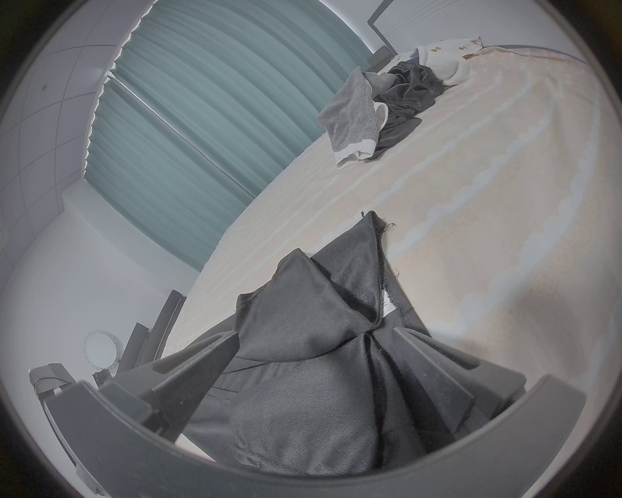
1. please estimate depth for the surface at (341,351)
4 inches
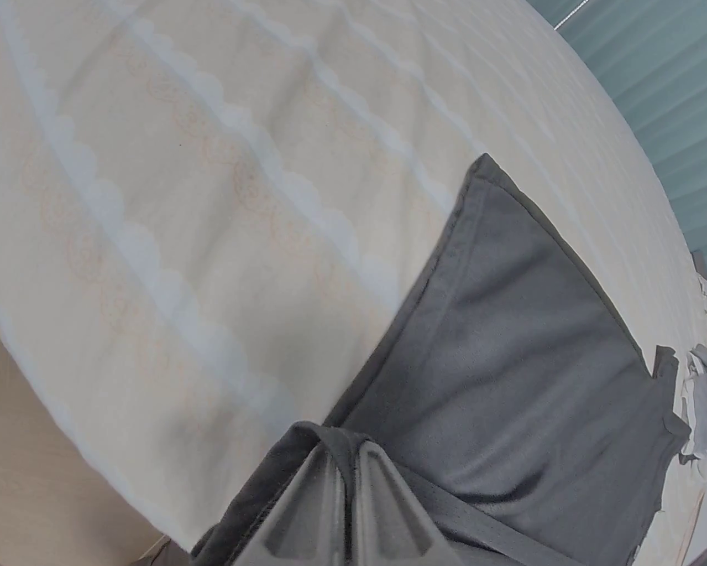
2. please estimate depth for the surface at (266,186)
5 inches
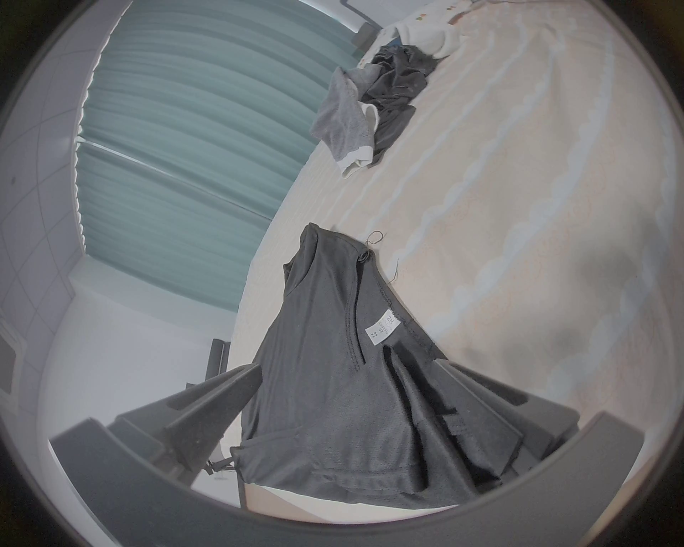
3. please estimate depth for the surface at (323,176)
21 inches
